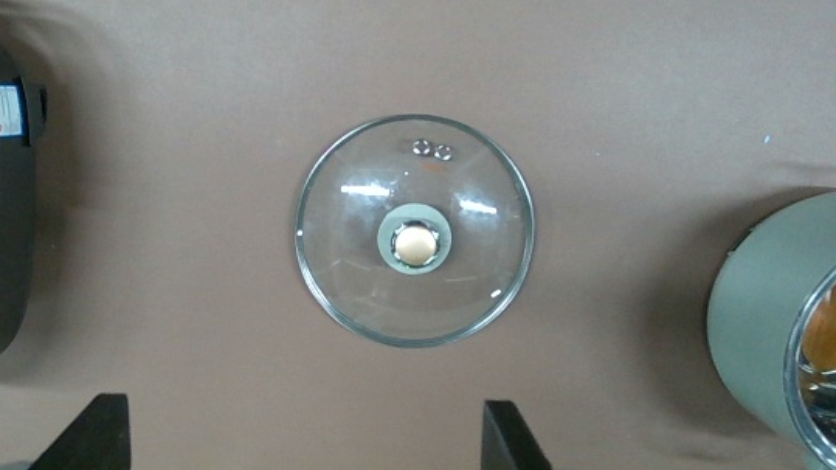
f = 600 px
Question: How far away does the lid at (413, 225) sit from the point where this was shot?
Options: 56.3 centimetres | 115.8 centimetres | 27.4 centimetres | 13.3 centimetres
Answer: 56.3 centimetres

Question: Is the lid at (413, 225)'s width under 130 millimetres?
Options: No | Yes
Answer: No

